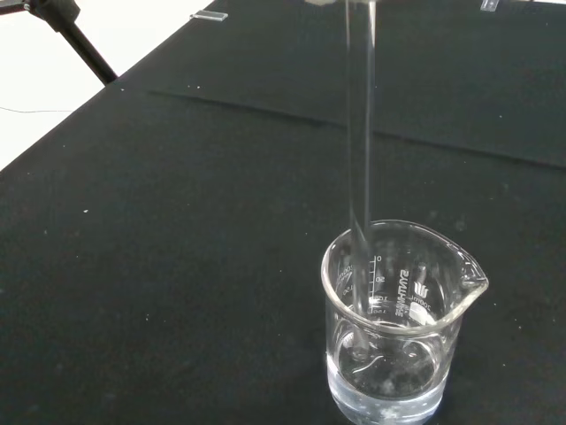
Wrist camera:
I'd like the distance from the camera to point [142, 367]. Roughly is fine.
about 0.33 m
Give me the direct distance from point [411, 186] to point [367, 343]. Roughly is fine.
about 0.22 m
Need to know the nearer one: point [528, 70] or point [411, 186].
point [411, 186]
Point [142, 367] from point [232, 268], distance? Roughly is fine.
about 0.09 m
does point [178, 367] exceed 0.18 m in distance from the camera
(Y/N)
Y
